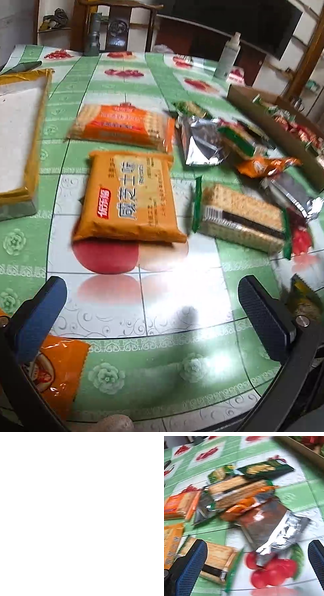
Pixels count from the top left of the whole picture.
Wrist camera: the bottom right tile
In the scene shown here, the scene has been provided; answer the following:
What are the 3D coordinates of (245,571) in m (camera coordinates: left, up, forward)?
(-0.001, -0.067, 0.181)

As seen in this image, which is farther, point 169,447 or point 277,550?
point 169,447

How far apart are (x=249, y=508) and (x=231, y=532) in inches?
1.97

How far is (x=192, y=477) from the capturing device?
41.0 centimetres

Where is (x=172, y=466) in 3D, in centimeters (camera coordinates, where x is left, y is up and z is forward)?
(30.1, 19.9, 58.0)

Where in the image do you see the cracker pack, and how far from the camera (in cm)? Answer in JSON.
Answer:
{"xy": [214, 561], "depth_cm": 18.3}

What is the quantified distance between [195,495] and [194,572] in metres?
0.24

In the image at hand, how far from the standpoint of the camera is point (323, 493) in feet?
0.67

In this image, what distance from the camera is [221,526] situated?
9.65 inches

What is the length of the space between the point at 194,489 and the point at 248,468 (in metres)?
0.16

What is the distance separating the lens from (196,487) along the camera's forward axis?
14.22 inches

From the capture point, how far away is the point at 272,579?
0.16 metres

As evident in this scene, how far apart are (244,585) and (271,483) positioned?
0.16 meters

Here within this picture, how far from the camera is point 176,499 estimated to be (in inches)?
12.57

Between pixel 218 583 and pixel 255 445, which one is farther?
pixel 255 445

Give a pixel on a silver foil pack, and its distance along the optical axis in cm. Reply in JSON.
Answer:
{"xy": [273, 528], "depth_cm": 17.3}

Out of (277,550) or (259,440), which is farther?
(259,440)

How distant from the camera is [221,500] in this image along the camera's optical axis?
8.58 inches

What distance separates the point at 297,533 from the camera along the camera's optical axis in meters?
0.16
